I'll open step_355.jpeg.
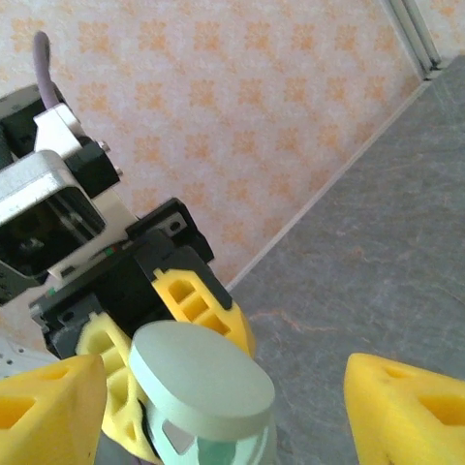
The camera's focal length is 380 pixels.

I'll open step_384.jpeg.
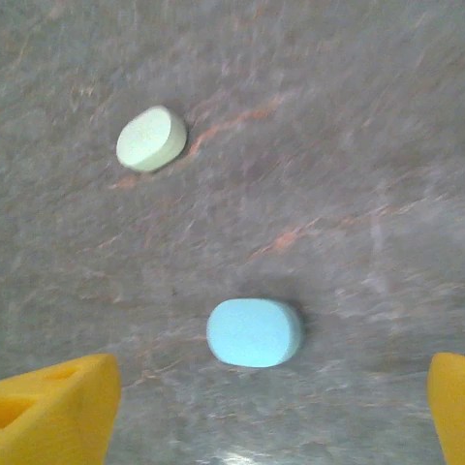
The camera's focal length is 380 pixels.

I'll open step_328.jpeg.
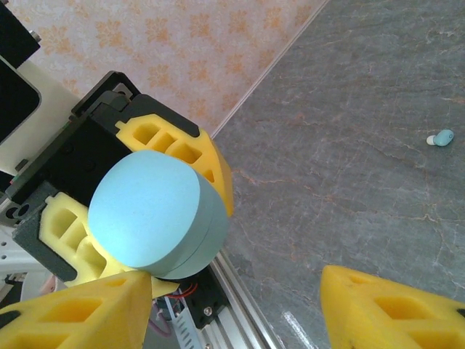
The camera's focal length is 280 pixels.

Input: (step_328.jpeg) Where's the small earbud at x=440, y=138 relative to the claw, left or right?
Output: right
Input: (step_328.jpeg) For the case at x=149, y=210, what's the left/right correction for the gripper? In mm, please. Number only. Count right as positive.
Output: -29
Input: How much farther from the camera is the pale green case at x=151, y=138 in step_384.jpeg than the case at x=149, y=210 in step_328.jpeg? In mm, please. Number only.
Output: 202
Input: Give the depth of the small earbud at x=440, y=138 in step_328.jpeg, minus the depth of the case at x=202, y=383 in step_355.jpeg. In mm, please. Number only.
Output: 224
